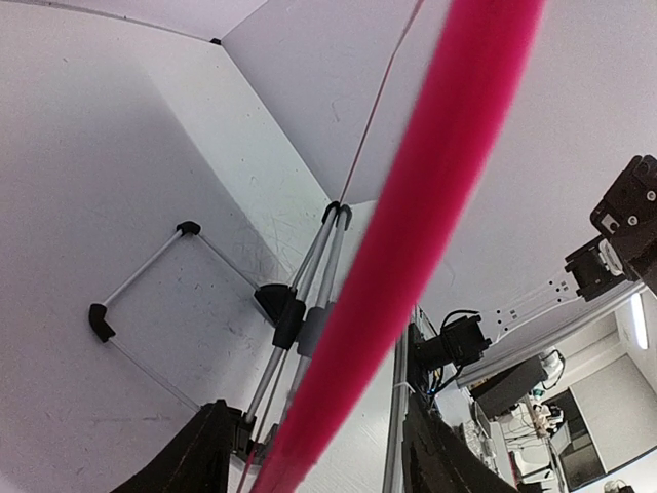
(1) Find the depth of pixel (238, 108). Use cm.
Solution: 57.4 cm.
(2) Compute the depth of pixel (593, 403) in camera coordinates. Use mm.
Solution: 3915 mm.
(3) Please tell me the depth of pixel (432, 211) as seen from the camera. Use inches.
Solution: 2.5 in.
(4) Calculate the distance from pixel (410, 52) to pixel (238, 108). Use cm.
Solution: 36.0 cm.
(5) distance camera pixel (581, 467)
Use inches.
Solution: 129.4 in.
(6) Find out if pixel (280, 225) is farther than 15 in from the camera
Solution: Yes.
